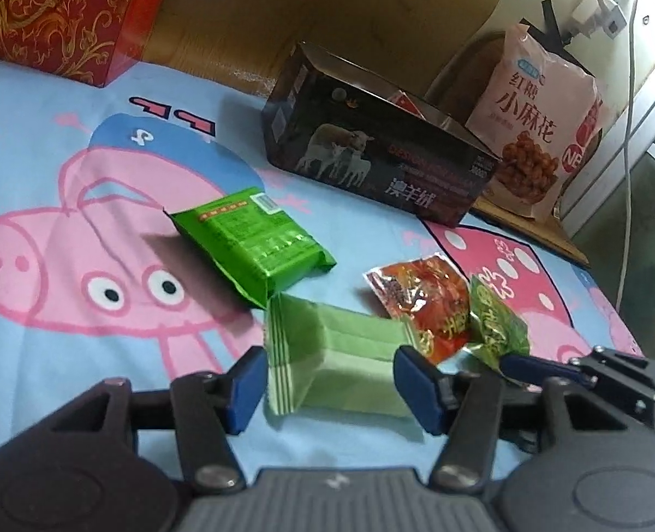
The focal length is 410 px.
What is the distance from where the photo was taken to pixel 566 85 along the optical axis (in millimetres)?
441

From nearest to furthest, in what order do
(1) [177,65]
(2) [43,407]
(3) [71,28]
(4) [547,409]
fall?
(4) [547,409], (2) [43,407], (3) [71,28], (1) [177,65]

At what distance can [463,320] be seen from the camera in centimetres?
26.0

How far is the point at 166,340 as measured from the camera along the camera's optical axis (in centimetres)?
16.0

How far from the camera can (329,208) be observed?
0.299 metres

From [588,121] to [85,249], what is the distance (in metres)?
0.606

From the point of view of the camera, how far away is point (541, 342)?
313 mm

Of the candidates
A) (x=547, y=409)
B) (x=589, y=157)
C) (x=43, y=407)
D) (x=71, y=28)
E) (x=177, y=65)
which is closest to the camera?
(x=547, y=409)

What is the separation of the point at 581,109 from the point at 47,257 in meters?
0.605

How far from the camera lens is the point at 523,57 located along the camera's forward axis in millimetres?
423

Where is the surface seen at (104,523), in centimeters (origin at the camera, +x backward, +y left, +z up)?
(-4.5, 3.3, -3.8)

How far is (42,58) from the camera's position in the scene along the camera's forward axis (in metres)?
0.246

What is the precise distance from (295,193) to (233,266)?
117mm

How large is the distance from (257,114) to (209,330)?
0.867ft

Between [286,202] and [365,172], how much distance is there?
0.084 m

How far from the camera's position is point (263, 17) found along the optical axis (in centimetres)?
38.1

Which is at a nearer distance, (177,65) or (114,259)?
(114,259)

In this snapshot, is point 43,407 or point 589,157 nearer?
point 43,407

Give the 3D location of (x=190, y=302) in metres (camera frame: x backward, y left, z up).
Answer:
(-0.179, 0.063, -0.017)

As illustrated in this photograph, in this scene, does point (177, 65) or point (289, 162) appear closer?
point (289, 162)

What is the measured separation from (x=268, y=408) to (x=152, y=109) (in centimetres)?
25.0

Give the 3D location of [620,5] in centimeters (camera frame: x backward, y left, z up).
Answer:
(-38.1, -42.6, 37.9)

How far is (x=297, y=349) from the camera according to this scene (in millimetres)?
172
